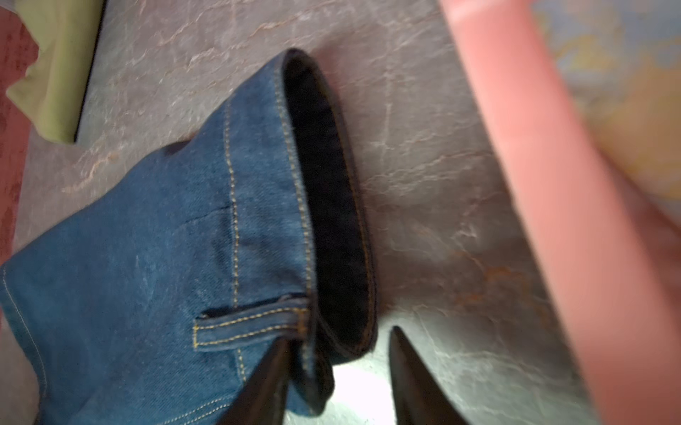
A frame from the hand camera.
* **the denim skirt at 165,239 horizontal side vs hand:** left
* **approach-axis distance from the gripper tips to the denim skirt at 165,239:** 8.2 centimeters
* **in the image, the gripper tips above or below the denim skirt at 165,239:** below
